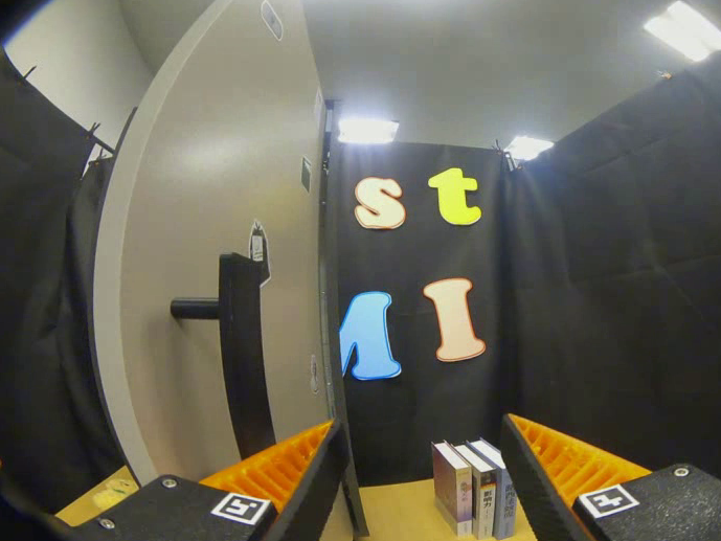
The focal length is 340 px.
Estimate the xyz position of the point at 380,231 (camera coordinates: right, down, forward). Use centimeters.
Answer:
(6.4, -14.5, 109.3)

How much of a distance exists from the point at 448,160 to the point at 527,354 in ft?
2.921

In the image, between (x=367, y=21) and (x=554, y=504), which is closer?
(x=554, y=504)

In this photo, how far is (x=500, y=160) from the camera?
49.76 inches

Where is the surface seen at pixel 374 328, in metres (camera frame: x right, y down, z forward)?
(0.037, 0.189, 0.952)

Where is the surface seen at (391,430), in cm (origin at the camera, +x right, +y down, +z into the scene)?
(7.5, 53.8, 88.2)

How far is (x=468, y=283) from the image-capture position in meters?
1.044

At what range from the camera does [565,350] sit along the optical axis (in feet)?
2.681

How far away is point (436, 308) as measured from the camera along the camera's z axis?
1008mm

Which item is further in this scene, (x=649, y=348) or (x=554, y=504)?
(x=649, y=348)

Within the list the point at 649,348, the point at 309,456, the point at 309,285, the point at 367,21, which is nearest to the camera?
the point at 309,456

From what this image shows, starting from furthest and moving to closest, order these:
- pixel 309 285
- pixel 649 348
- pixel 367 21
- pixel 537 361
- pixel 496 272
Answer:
pixel 367 21
pixel 496 272
pixel 537 361
pixel 649 348
pixel 309 285

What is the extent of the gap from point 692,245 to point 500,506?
0.795 m

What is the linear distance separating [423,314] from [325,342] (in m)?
0.621

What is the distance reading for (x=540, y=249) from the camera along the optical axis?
3.254 ft

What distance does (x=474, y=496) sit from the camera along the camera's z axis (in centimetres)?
44.8

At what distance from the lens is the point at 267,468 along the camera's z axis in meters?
0.099

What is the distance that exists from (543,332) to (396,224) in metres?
0.630

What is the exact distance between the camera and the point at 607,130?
30.16 inches

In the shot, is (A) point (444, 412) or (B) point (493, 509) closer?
(B) point (493, 509)

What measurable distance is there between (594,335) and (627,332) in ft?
0.345

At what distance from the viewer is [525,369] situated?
914 mm

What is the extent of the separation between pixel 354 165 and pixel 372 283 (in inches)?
20.22
